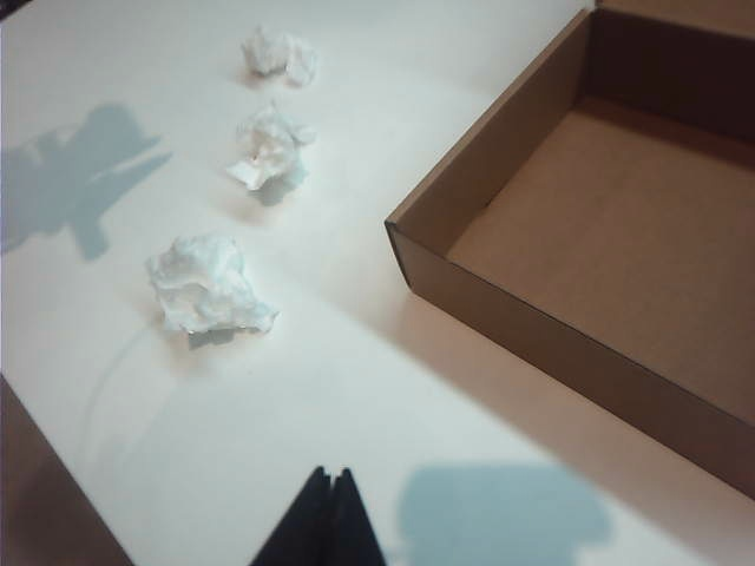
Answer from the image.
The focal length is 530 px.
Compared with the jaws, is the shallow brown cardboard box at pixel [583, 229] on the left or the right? right
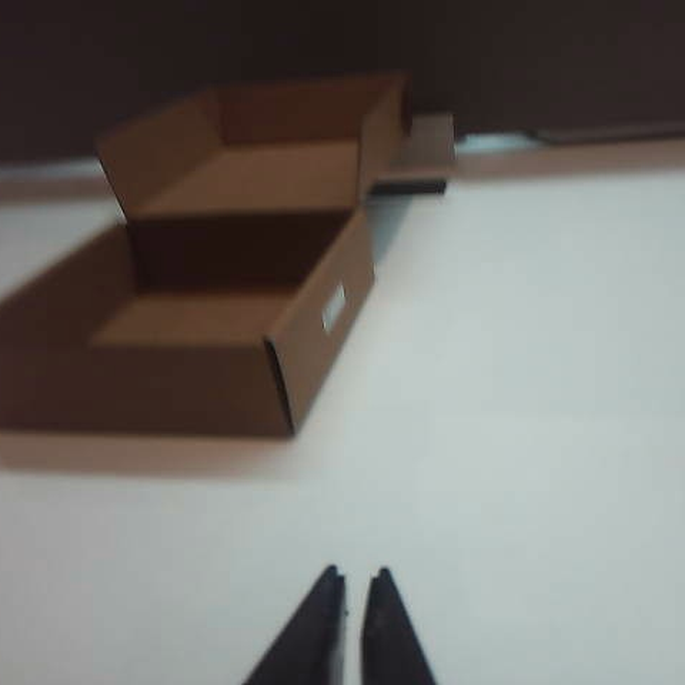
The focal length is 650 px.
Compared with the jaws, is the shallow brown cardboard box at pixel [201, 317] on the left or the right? left
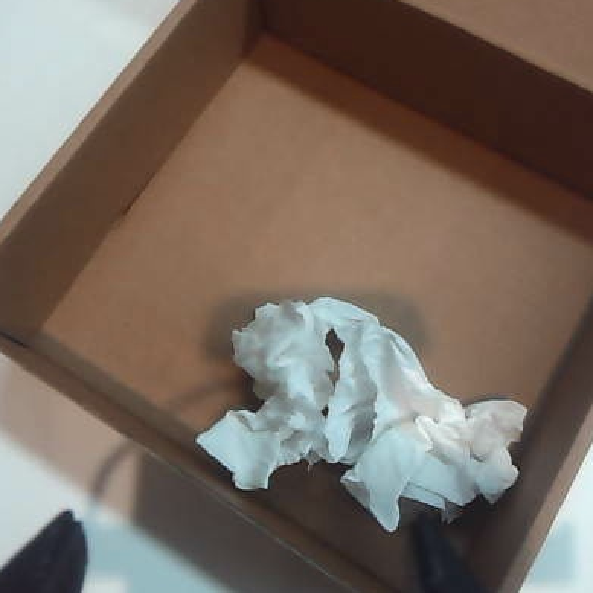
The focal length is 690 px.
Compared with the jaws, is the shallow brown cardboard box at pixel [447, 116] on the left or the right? right
